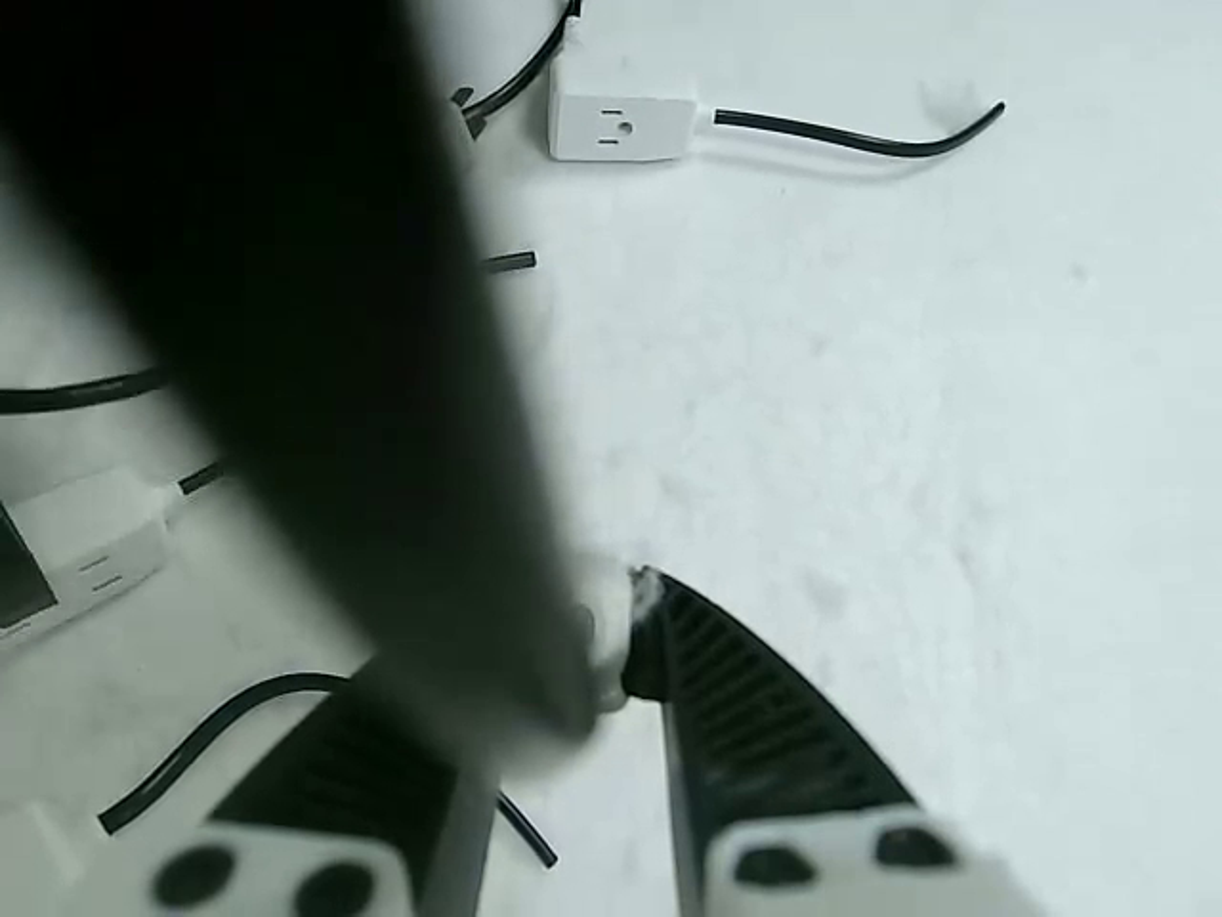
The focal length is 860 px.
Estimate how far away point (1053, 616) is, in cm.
25.0
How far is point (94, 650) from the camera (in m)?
0.22
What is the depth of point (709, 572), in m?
0.24
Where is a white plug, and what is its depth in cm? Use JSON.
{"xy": [621, 106], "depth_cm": 28.8}
